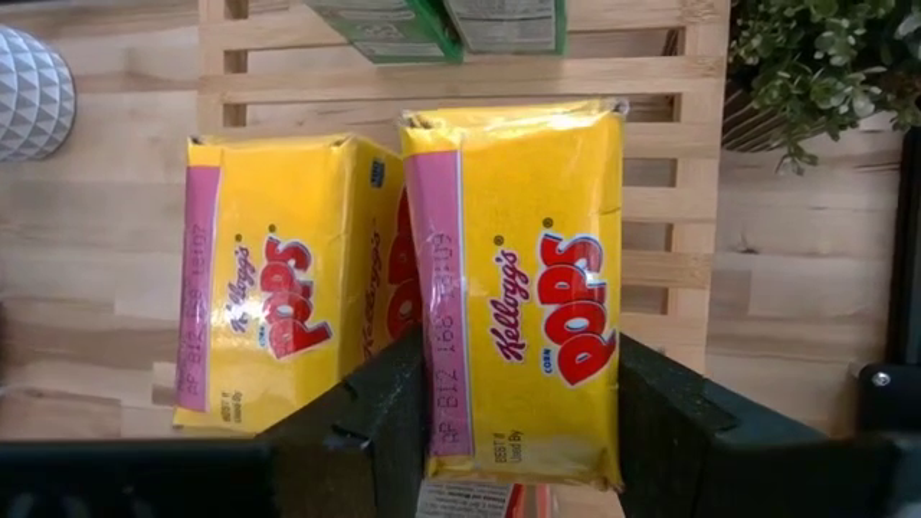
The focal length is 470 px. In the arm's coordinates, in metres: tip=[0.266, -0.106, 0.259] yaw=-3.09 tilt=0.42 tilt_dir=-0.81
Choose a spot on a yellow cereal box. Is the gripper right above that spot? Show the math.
Yellow cereal box: pixel (521, 288)
Spot straight below the gripper: (515, 338)
Error right in the image: about 0.008 m
Error up in the image: about 0.016 m
Image right, in the arm's axes = (cos(yaw), sin(yaw)) = (cos(-3.09), sin(-3.09)) = (-0.999, -0.052)
Image up, in the arm's axes = (-sin(yaw), cos(yaw)) = (0.052, -0.999)
Move = error right * image right + error up * image up = 0.008 * (-0.999, -0.052) + 0.016 * (0.052, -0.999) = (-0.007, -0.016) m
New position = tip + move = (0.266, -0.106) + (-0.007, -0.016) = (0.259, -0.122) m
Length of the move = sqrt((-0.007)^2 + (-0.016)^2) = 0.017 m
Lined up (within 0.02 m)? 0.017 < 0.02, so yes
